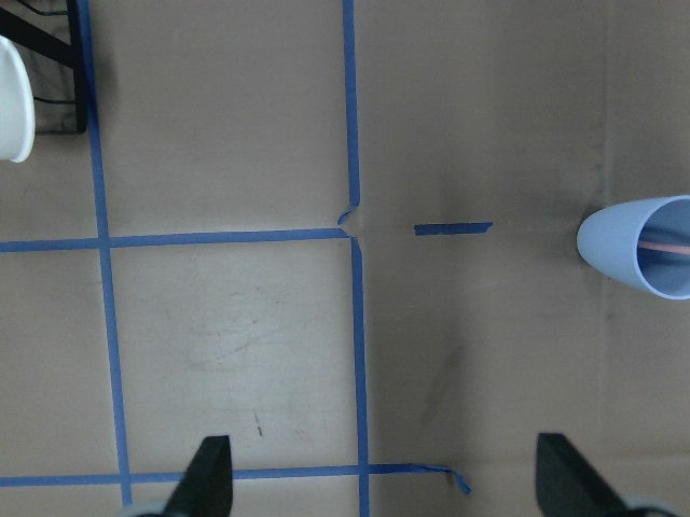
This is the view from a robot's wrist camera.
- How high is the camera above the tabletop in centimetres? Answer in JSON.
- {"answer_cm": 47.4}
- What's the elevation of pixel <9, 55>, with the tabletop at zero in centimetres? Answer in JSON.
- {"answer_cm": 10.8}
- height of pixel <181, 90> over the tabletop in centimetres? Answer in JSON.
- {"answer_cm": 0.0}
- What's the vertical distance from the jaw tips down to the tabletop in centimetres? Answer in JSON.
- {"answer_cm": 32.1}
